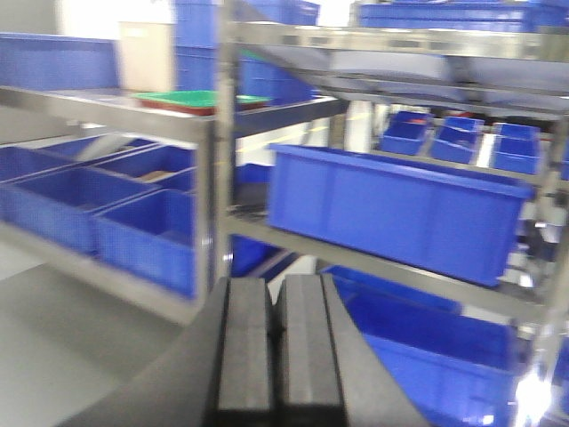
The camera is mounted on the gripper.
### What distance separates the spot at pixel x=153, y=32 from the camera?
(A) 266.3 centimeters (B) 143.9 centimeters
B

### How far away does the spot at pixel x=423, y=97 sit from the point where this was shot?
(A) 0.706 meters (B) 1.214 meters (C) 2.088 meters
B

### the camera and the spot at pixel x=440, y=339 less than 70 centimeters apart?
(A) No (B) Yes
A

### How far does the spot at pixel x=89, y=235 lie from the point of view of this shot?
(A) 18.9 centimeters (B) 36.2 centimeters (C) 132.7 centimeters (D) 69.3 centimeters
C

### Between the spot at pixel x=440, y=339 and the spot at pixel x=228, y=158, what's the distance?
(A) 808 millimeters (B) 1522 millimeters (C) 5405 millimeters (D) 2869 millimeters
A

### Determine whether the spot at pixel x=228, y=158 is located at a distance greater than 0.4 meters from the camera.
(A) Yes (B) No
A

